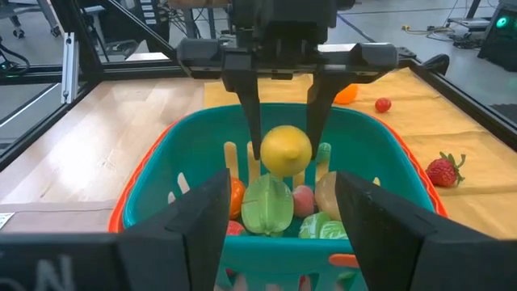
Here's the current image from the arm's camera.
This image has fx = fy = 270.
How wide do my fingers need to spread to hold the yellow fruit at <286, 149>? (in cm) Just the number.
4.1
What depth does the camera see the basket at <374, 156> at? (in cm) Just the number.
26.0
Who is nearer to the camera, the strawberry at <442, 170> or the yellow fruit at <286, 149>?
yellow fruit
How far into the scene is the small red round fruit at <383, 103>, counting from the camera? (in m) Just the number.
0.445
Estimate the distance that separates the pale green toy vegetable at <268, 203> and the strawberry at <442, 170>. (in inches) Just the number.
8.6
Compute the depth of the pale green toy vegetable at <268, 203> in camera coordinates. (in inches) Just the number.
9.8
